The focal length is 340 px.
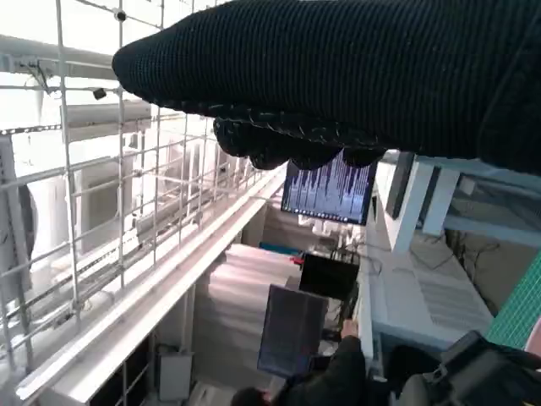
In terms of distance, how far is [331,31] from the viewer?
5.9 cm

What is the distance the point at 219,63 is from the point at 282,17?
0.58 inches

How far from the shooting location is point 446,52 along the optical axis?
0.053 meters

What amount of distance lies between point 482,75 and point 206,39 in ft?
0.161

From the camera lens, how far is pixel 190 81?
0.230 feet

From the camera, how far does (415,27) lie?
5.5 cm

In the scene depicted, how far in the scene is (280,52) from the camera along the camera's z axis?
0.062 metres

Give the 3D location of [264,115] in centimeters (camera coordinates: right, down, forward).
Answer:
(-0.1, -1.7, 6.8)

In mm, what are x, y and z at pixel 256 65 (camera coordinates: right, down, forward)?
(-2, -26, 64)

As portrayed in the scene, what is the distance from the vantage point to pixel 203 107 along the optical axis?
7.3cm

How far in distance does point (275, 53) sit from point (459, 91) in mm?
32

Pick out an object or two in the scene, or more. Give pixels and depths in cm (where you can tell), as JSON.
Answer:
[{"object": "lit monitor", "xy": [330, 190]}, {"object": "person", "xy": [338, 376]}, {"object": "glove", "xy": [355, 77], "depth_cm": 5.9}]

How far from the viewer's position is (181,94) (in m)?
0.072

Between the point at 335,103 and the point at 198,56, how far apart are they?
29mm

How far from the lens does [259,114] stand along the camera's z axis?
68mm
